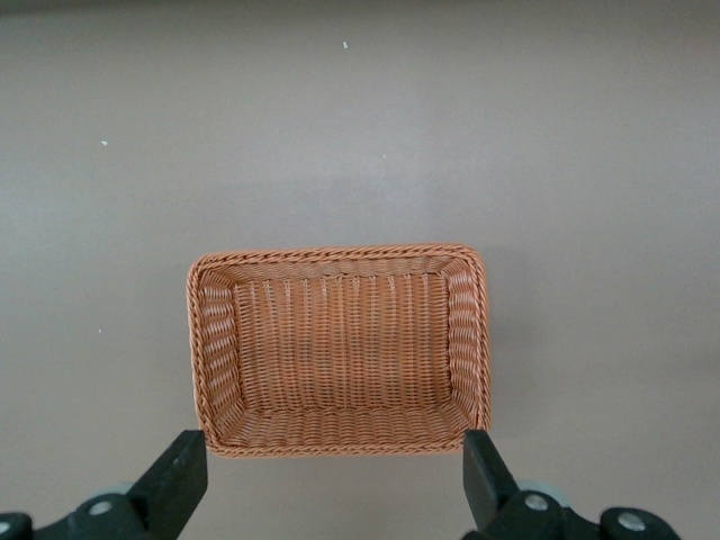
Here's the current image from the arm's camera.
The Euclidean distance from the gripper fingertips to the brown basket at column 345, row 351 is 0.40 metres.
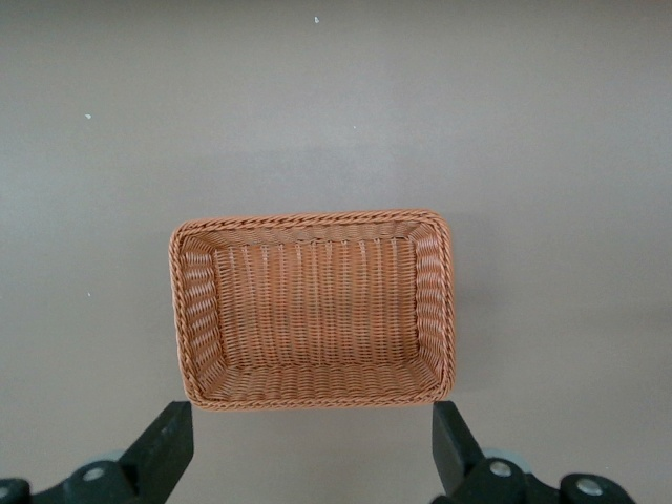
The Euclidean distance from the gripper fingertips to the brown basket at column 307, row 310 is 0.39 metres.
